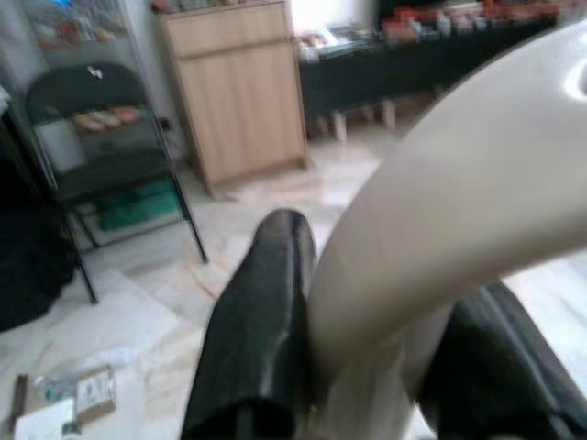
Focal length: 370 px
Question: is the spot at pixel (565, 306) more distant from the lens than the spot at pixel (473, 248)
Answer yes or no.
Answer: Yes

Question: Which of these two is further from the camera: the spot at pixel (566, 218), the spot at pixel (149, 348)?
Answer: The spot at pixel (149, 348)

Question: please estimate depth for the spot at pixel (526, 163)
Roughly is fine. Write numbers in words.
Answer: Five centimetres

Question: In three-dimensional space, how far apart are the spot at pixel (566, 218) and the spot at pixel (400, 340)? Roughly is fine. Write numbers in words.
Answer: Three centimetres

